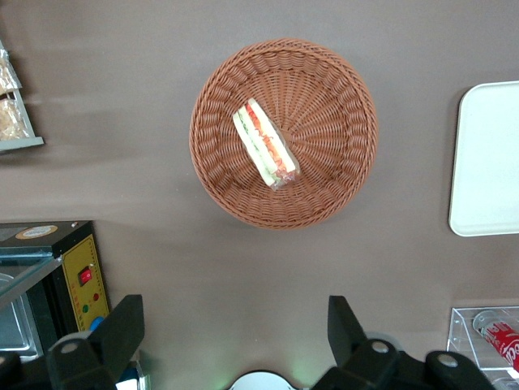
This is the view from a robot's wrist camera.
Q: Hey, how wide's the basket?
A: 0.29 m.
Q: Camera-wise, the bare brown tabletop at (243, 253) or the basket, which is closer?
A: The basket.
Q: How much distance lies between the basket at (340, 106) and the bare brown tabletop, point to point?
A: 0.32 m.
